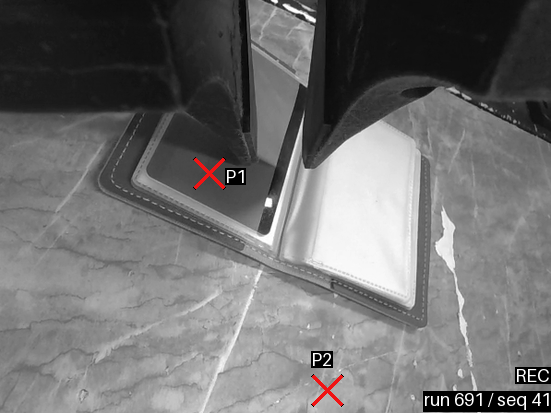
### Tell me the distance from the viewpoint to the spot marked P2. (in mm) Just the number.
144

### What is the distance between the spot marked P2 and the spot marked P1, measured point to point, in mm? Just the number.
98

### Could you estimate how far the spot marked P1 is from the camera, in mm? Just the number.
142

